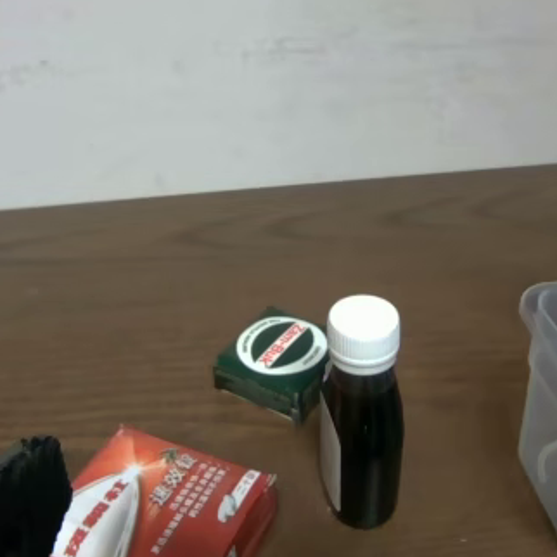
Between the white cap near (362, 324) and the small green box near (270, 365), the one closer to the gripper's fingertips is the white cap.
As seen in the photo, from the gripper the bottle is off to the right.
